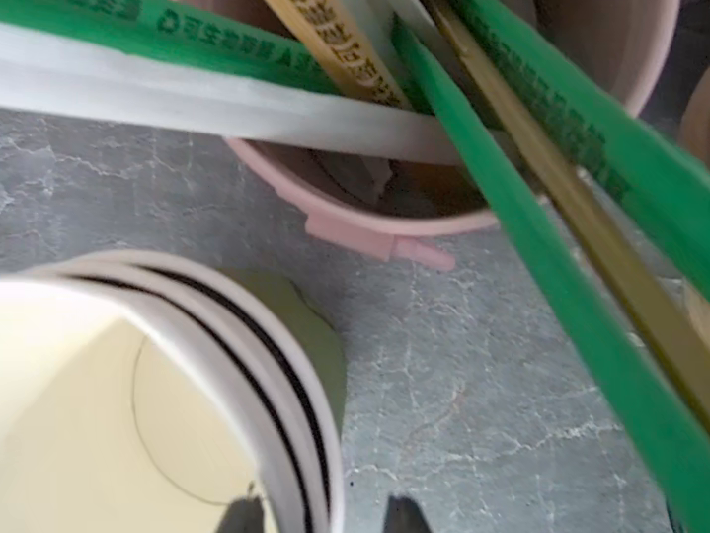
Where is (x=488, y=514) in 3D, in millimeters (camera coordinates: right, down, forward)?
(44, 75, 240)

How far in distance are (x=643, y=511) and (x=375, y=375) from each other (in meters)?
0.094

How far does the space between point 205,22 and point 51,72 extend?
0.032 m

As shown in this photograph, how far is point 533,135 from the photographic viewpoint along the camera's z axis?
120 millimetres

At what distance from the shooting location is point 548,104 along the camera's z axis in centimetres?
11.7

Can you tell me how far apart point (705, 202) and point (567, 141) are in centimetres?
3.4

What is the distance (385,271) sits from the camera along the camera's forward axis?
0.239 m

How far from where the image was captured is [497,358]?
0.236m

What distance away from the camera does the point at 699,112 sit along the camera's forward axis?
17.4 centimetres

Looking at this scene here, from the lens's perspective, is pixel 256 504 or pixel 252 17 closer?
pixel 256 504

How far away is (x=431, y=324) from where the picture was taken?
0.780ft

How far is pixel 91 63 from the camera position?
0.095 meters

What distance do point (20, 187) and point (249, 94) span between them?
17.3 centimetres

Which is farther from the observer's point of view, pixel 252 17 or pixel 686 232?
pixel 252 17

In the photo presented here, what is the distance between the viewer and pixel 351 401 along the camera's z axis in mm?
241

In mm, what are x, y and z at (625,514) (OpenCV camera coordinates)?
(87, 73, 235)

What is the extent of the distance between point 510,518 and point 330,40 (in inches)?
6.80

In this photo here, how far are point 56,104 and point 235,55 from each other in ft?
0.126

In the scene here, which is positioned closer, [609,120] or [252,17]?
[609,120]

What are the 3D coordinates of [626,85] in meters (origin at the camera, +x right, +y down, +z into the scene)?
(0.051, -0.032, 0.126)

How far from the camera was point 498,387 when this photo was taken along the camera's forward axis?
23.7 centimetres
